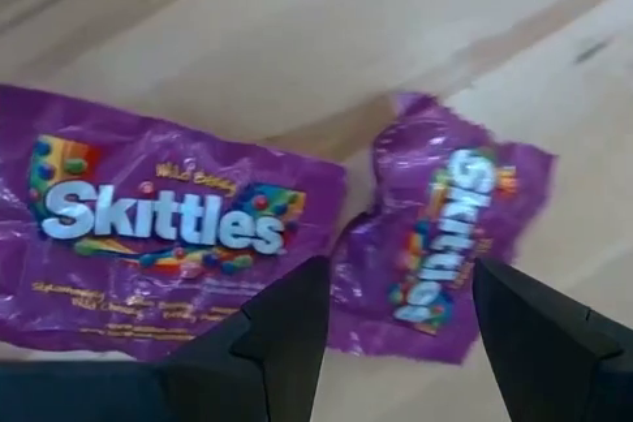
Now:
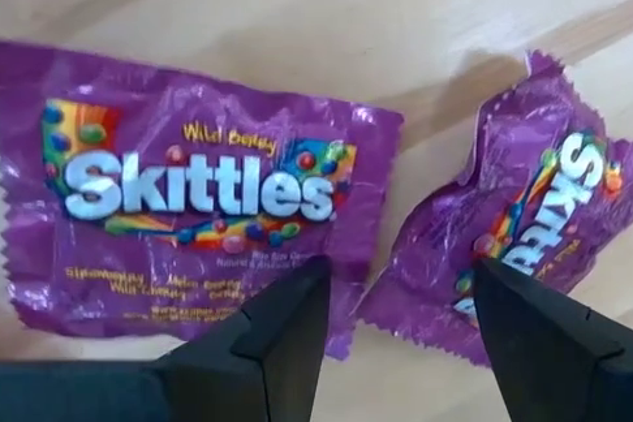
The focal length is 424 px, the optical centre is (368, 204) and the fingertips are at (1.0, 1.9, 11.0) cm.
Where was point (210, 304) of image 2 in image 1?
[163, 323]
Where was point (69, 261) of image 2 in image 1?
[37, 276]
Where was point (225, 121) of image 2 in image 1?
[194, 164]
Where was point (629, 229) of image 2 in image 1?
[537, 220]
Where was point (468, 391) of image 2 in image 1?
[417, 392]
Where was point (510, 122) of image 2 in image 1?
[400, 151]
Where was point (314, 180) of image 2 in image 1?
[267, 219]
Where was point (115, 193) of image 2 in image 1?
[88, 218]
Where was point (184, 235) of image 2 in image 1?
[146, 259]
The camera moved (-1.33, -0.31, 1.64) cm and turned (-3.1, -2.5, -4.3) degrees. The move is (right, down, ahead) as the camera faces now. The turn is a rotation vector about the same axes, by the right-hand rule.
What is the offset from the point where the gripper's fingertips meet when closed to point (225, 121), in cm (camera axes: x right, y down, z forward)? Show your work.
Match in image 1: (194, 164)
Lens distortion: small
Corrected for the turn = (194, 164) rotated by (3.1, 2.5, 4.3) degrees = (218, 129)
Shift in y = 129 - 121 = 8 px, too small to triangulate
Estimated depth ~ 9.4 cm
Right of the camera = (x - centre x) * depth / focal length = (225 - 368) * 9.4 / 424 = -3.2 cm
Down from the camera = (y - centre y) * depth / focal length = (121 - 204) * 9.4 / 424 = -1.8 cm
From the fingertips = (right, down, depth) - fingertips = (-3.2, -1.8, 9.4) - (1.0, 1.9, 11.0) = (-4.2, -3.7, -1.6) cm
If I closed now, would that point be between the fingertips? no
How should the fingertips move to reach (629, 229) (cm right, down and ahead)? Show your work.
Match in image 1: (537, 220)
Lens distortion: small
Corrected for the turn = (537, 220) rotated by (3.1, 2.5, 4.3) degrees = (558, 211)
Shift in x = 558 - 629 = -71 px
Pixels from centre = 558 - 368 = 190 px
Depth = (focal length * move right - pixels from centre * move ahead) / shift = (424 * (-1.33) - 190 * 1.64) / (-71) = (-563.92 - 311.6) / (-71) = -875.52 / (-71) = 12.3 cm
Right of the camera = (x - centre x) * depth / focal length = (629 - 368) * 12.3 / 424 = 7.6 cm
Down from the camera = (y - centre y) * depth / focal length = (229 - 204) * 12.3 / 424 = 0.7 cm
From the fingertips = (right, down, depth) - fingertips = (7.6, 0.7, 12.3) - (1.0, 1.9, 11.0) = (6.6, -1.2, 1.3) cm
If I closed now, would that point be between the fingertips? no
